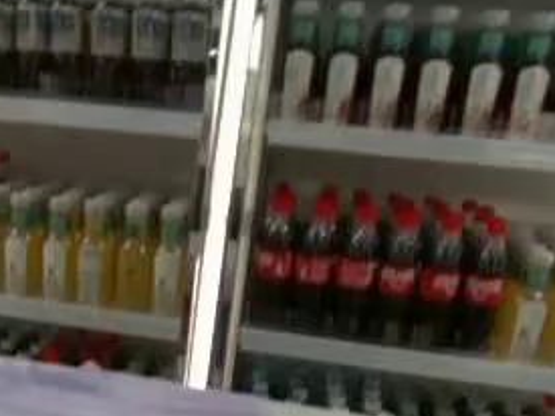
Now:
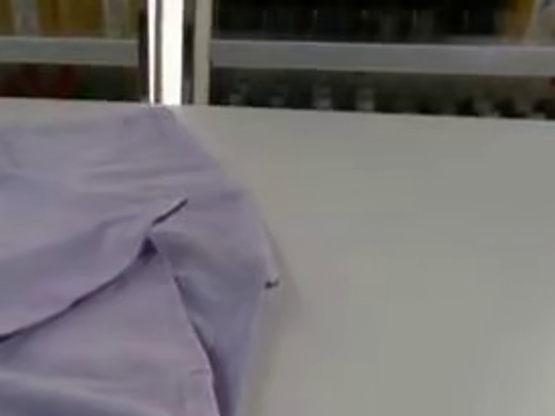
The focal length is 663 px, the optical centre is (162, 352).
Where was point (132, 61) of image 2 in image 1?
[171, 336]
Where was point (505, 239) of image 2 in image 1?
out of view
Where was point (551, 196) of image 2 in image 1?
out of view
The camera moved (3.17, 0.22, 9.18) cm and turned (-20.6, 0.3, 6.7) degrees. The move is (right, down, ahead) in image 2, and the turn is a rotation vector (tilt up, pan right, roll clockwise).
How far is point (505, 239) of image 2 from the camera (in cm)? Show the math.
Same point in image 1: out of view, so can't triangulate
Depth ≈ 38.2 cm
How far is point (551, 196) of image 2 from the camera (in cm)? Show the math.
Same point in image 1: out of view, so can't triangulate
Depth ≈ 42.5 cm
